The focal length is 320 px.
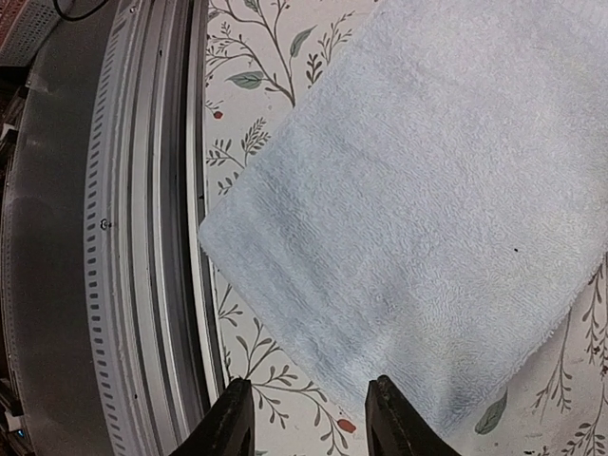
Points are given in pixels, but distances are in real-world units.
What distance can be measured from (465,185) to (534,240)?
4.2 cm

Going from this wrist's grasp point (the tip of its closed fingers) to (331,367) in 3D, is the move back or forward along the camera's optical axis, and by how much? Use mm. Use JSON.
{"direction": "forward", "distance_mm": 63}

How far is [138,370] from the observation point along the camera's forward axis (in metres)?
0.226

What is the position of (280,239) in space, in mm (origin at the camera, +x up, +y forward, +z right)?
(-8, 173, -13)

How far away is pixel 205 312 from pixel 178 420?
0.096 metres

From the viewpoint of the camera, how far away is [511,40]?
0.433ft

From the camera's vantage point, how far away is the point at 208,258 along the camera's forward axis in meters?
0.205

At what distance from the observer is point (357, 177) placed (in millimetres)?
161

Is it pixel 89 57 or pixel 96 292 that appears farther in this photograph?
pixel 89 57

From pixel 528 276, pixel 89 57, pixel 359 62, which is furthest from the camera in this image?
pixel 89 57

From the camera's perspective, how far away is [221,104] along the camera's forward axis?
216mm

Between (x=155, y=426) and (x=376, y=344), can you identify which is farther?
(x=155, y=426)

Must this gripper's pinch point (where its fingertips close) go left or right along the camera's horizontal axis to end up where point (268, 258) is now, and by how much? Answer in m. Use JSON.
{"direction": "left", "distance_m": 0.022}

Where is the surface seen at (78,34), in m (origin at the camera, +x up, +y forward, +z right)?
(0.330, 0.395, -0.392)

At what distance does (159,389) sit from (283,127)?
0.215 metres

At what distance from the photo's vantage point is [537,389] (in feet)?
0.383

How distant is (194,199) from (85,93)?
0.906ft

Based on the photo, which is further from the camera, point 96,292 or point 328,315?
point 96,292

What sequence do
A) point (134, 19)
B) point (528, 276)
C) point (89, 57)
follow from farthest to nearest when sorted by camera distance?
point (89, 57) → point (134, 19) → point (528, 276)

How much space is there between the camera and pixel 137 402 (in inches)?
8.80

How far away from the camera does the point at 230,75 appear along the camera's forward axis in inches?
8.54

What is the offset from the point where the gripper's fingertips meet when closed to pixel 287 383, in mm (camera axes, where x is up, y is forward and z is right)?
(-39, 79, -12)

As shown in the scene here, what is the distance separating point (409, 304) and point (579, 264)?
86 mm

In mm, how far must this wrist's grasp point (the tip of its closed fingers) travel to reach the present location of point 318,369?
70

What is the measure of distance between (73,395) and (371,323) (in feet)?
1.177

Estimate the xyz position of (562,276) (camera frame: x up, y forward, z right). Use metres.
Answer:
(-0.023, 0.115, 0.118)

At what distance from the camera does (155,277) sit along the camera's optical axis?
0.736 feet
